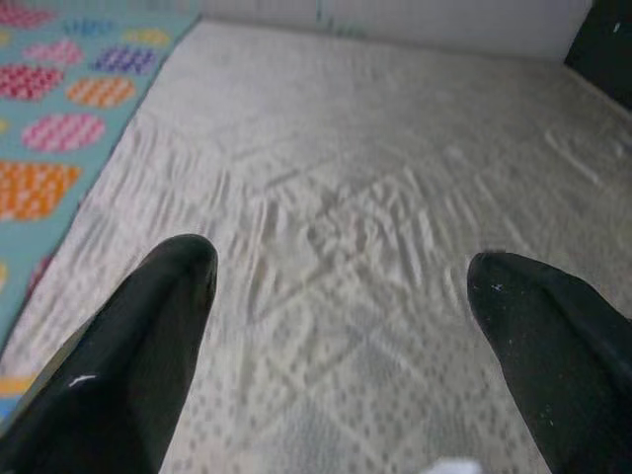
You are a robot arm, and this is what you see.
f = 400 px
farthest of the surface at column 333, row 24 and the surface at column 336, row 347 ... the surface at column 333, row 24
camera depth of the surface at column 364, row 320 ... 0.470 m
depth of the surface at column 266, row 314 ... 0.459 m
